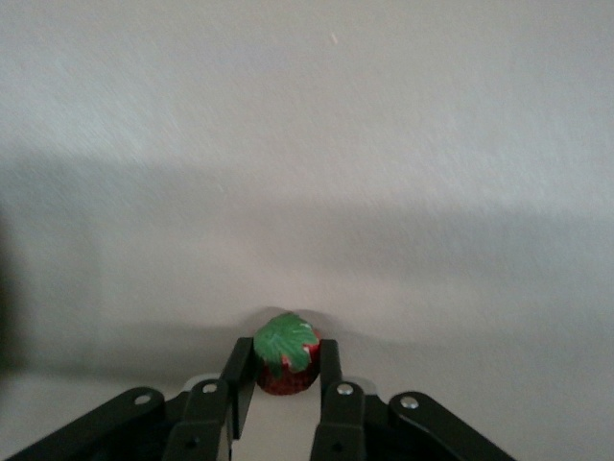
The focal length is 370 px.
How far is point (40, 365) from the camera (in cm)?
16.3
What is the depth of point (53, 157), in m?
0.152
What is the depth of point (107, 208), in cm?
15.6
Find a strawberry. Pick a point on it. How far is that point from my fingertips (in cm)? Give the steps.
Where the fingertips would meet: pixel (286, 375), depth ≈ 16.4 cm
Strawberry: pixel (286, 345), depth ≈ 14.5 cm
Forward = object depth - fingertip depth = 14.5 - 16.4 = -1.9 cm
Right of the fingertips ≈ 0.1 cm
Down from the fingertips ≈ -1.9 cm
Distance = sqrt(forward^2 + right^2 + down^2) = sqrt((-1.9)^2 + 0.1^2 + (-1.9)^2) = 2.7 cm
